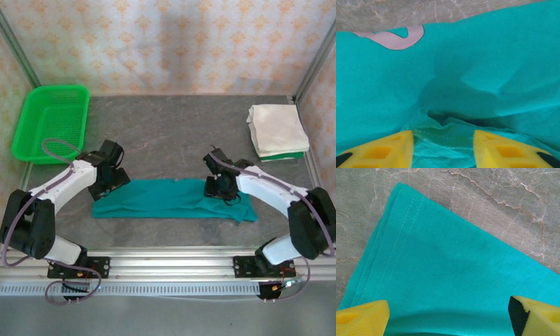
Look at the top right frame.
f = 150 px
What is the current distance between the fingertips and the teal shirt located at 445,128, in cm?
Around 1.2 centimetres.

